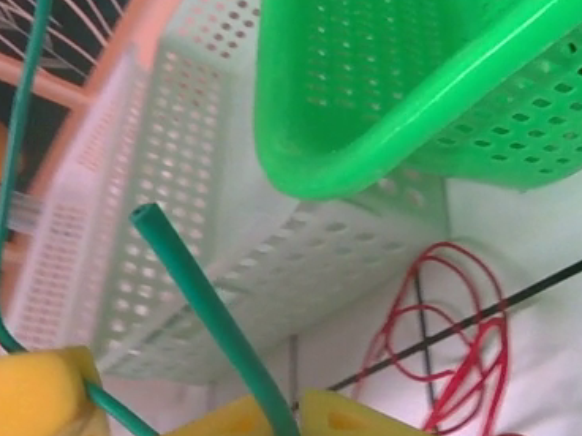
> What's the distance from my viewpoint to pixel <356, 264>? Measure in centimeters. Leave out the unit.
27.8
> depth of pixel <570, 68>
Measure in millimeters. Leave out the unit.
162
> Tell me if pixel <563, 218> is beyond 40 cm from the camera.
no
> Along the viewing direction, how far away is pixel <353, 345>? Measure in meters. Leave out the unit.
0.306
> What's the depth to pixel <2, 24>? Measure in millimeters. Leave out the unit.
664
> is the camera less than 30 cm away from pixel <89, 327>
no
